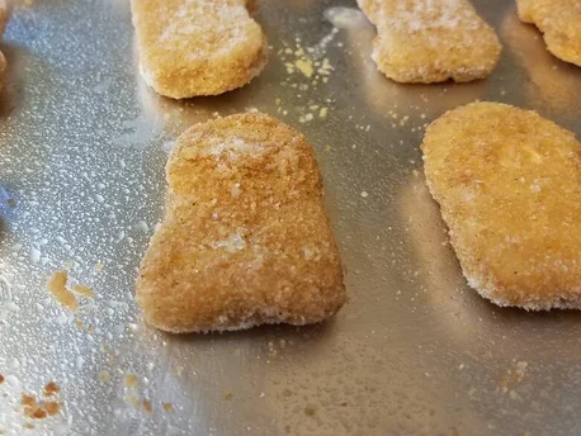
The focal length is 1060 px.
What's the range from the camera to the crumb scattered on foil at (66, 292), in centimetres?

20.9 centimetres

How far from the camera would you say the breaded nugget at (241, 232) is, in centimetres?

20.4 centimetres

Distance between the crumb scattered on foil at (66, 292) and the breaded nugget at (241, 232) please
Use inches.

1.4 inches

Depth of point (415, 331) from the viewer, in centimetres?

20.6 centimetres

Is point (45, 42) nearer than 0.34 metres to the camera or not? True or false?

True

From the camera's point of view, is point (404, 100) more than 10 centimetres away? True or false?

True

